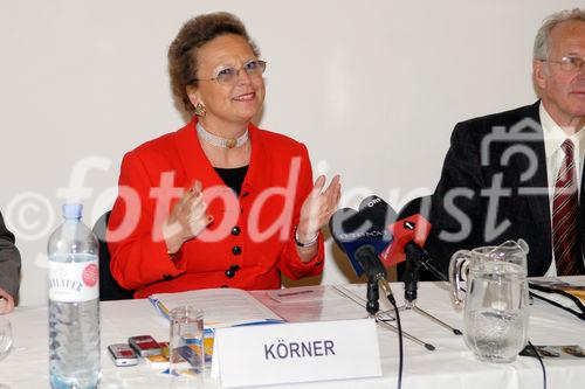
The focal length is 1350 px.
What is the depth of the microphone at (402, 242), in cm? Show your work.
Edge pixels: (361, 203), (447, 279)
Physical size across the line of sight ≈ 23.9 cm
Size in the image = √((447 − 361)² + (279 − 203)²) = 115 px
Depth = focal length × physical size ÷ size in the image = 1350 × 23.9 ÷ 115 = 280.6 cm
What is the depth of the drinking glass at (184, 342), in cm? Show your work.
Edge pixels: (186, 305), (187, 388)
Physical size across the line of sight ≈ 14.9 cm
Size in the image = √((187 − 186)² + (388 − 305)²) = 83 px
Depth = focal length × physical size ÷ size in the image = 1350 × 14.9 ÷ 83 = 242.3 cm
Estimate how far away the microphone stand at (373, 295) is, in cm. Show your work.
Edge pixels: (372, 278), (372, 316)
Physical size across the line of sight ≈ 7.1 cm
Size in the image = 316 − 278 = 38 px
Depth = focal length × physical size ÷ size in the image = 1350 × 7.1 ÷ 38 = 252.2 cm
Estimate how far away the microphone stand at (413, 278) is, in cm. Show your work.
Edge pixels: (410, 241), (461, 334)
Physical size across the line of sight ≈ 21.3 cm
Size in the image = √((461 − 410)² + (334 − 241)²) = 106 px
Depth = focal length × physical size ÷ size in the image = 1350 × 21.3 ÷ 106 = 271.3 cm
